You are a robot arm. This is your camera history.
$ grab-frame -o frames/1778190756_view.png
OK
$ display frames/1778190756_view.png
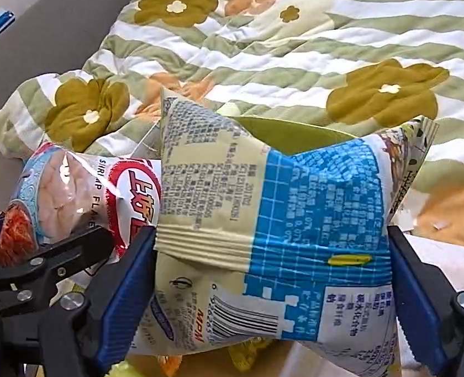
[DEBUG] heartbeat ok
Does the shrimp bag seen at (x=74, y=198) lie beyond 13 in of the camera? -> no
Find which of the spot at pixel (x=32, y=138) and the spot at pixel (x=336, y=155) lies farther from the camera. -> the spot at pixel (x=32, y=138)
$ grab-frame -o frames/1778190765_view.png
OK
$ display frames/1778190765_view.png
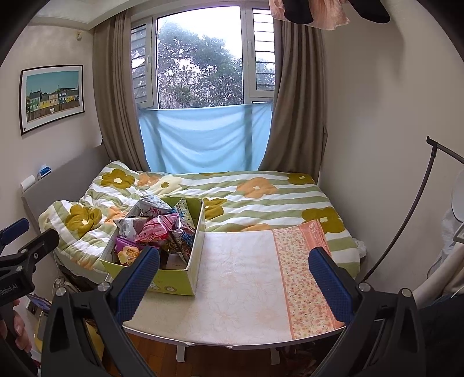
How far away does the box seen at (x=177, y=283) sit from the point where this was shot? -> 15 in
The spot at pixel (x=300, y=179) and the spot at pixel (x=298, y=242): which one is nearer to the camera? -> the spot at pixel (x=298, y=242)
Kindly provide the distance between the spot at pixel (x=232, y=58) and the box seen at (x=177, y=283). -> 71 in
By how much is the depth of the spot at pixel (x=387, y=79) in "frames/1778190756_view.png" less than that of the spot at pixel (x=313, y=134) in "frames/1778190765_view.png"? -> 28 in
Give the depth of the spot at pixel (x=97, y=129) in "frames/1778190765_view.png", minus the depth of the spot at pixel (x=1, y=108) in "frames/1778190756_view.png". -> 14 in
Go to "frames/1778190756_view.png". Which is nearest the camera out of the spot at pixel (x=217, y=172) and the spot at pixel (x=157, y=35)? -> the spot at pixel (x=217, y=172)
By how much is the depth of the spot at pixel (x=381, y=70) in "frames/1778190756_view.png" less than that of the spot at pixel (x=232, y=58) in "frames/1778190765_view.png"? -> 23 in
